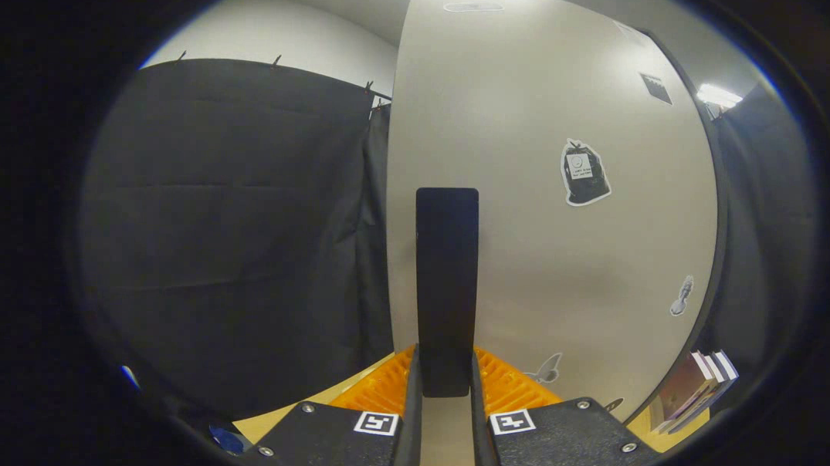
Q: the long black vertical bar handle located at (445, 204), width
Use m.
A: 0.028 m
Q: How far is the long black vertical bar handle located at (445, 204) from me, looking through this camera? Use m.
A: 0.114 m
